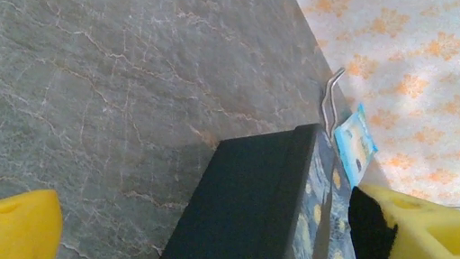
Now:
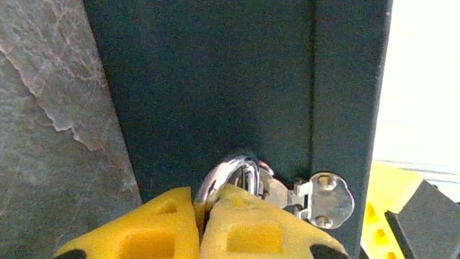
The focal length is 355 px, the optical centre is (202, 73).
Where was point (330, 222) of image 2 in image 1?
out of view
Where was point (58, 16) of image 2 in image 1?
[116, 230]
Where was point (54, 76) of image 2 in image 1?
out of view
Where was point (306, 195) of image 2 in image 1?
out of view
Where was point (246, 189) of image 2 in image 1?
out of view
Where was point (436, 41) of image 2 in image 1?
out of view
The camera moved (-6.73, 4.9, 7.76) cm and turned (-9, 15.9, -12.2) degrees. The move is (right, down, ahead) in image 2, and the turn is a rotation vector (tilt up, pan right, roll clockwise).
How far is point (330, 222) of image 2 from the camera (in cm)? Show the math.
Same point in image 1: out of view, so can't triangulate
Depth ≈ 10.3 cm
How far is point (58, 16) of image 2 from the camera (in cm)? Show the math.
Same point in image 1: (116, 230)
Lens distortion: small
Without the rotation = (116, 230) rotated by (9, -15.9, 12.2) degrees = (-19, 149)
Parallax in y = 149 − 16 = 133 px
Pixels from centre = 149 − 73 = 76 px
Depth = (focal length × move down − pixels from centre × move ahead) ÷ parallax = (355 × 4.9 − 76 × 7.76) ÷ 133 = (1739.5 − 589.76) ÷ 133 = 1149.74 ÷ 133 = 8.6 cm
